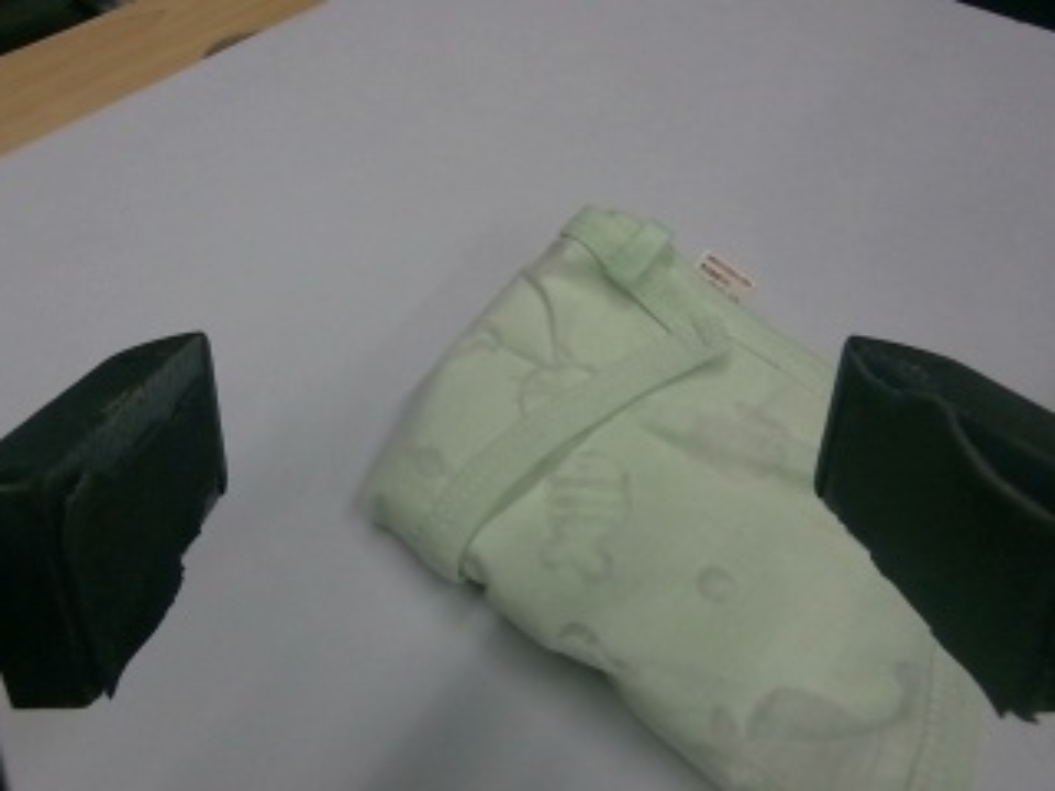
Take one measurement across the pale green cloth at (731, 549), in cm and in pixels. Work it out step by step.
Real size ≈ 14.7 cm
Endpoints: (469, 333), (975, 749)
Apparent size = √((975 − 469)² + (749 − 333)²) = 655 px
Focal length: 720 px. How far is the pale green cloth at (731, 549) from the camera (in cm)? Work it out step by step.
Distance from the camera = focal length × real size / apparent size = 720 × 14.7 / 655 = 16.2 cm
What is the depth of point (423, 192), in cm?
25.7
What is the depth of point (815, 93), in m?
0.304
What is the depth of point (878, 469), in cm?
8.3
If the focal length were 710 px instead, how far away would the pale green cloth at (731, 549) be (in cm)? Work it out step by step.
Distance from the camera = focal length × real size / apparent size = 710 × 14.7 / 655 = 15.9 cm
